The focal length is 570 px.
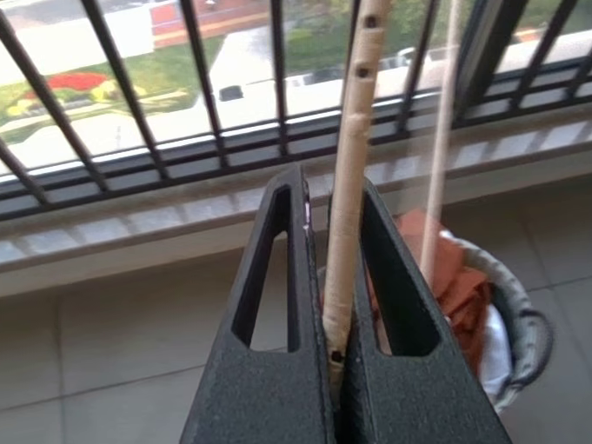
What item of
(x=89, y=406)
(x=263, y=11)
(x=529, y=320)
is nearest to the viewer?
(x=263, y=11)

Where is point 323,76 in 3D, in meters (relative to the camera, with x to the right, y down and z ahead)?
(0.050, -0.270, 1.044)

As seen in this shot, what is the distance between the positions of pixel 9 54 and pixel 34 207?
0.444 meters

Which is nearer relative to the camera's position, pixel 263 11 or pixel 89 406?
pixel 263 11

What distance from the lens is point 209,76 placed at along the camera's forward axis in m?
0.898

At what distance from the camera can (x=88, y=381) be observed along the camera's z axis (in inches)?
52.75

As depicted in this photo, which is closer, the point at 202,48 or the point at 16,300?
the point at 202,48

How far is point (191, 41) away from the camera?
32.16 inches

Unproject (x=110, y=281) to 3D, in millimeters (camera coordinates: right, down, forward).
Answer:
(-471, 152, 1415)

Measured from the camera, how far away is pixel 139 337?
4.520ft

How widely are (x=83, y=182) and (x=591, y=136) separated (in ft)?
3.664

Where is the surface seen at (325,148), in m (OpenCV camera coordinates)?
(0.060, -0.156, 1.197)

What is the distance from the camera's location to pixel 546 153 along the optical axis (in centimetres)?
127.8

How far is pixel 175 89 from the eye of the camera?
0.956 metres

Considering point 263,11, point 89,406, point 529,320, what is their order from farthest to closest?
point 89,406 > point 529,320 > point 263,11

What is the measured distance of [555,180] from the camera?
1507mm

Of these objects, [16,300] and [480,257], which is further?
[16,300]

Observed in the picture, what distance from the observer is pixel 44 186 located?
114.1 centimetres

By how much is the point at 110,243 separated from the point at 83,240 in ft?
0.190

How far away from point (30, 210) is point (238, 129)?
46.9cm

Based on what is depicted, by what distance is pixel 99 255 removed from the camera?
4.311ft

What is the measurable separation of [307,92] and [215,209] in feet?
1.086

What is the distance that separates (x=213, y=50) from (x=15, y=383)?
969 mm
